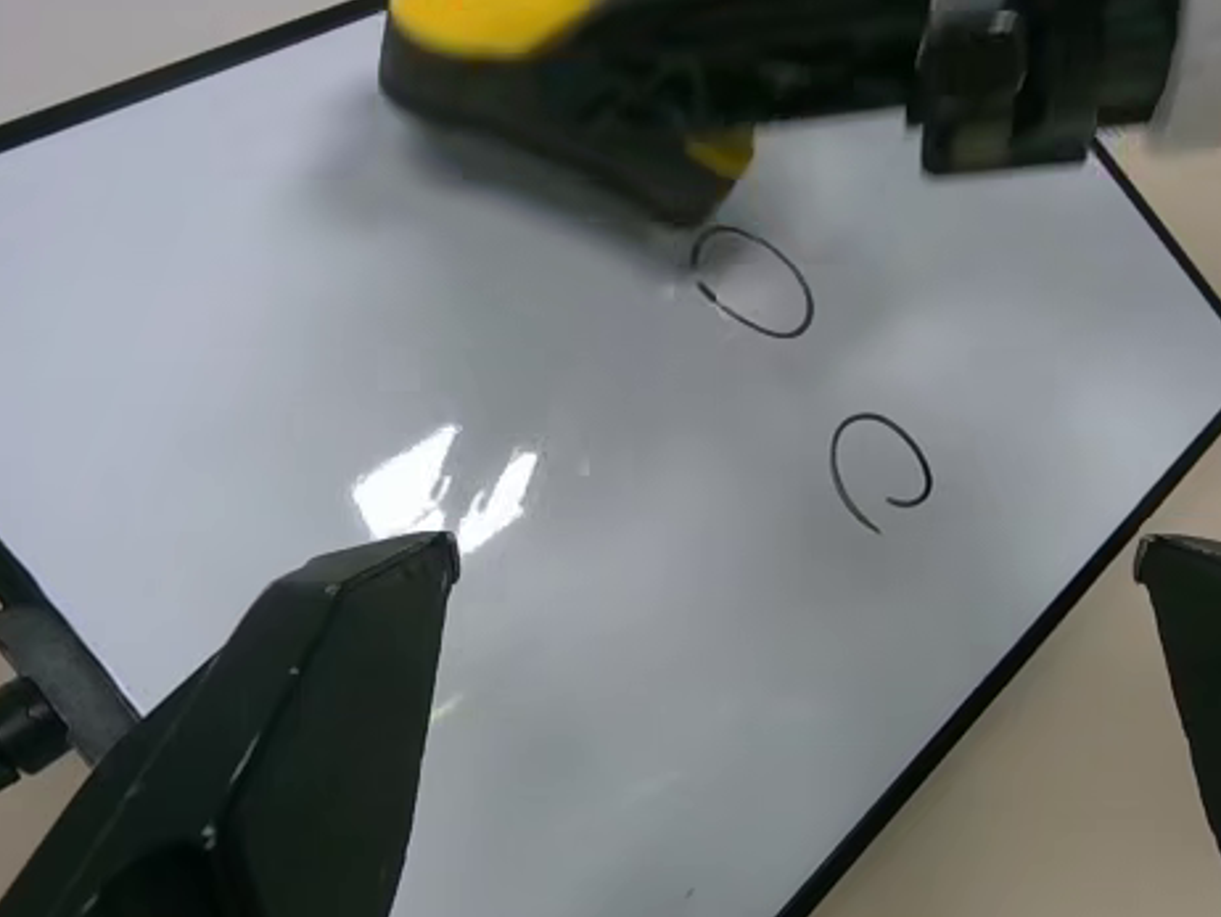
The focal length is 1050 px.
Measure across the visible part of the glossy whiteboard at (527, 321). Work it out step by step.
Actual span ≈ 18.8 cm
Endpoints: (309, 43), (889, 784)
Span in pixels = √((889 - 309)² + (784 - 43)²) = 941 px
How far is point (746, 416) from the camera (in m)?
0.222
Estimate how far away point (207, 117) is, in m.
0.192
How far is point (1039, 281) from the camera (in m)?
0.274
